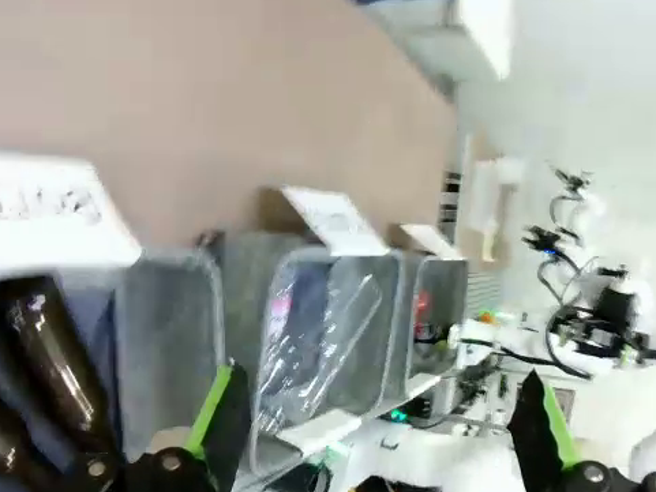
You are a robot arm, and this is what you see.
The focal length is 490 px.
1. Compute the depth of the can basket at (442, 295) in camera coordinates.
91.7 cm
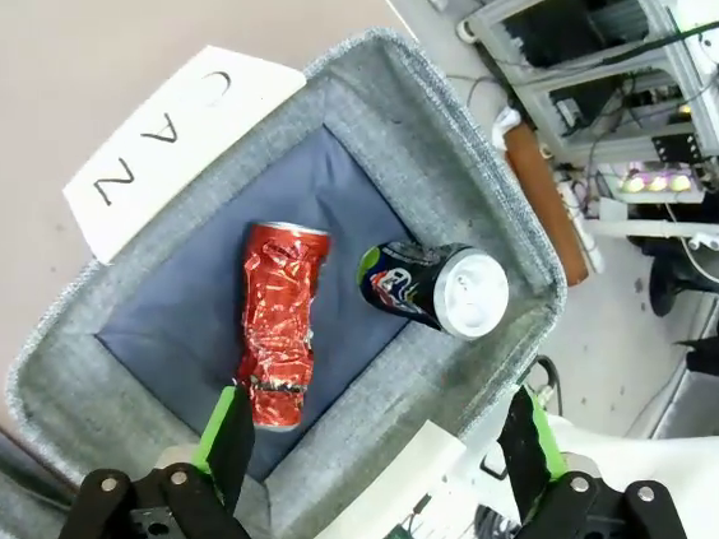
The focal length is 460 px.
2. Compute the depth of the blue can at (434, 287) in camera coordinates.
28.1 cm
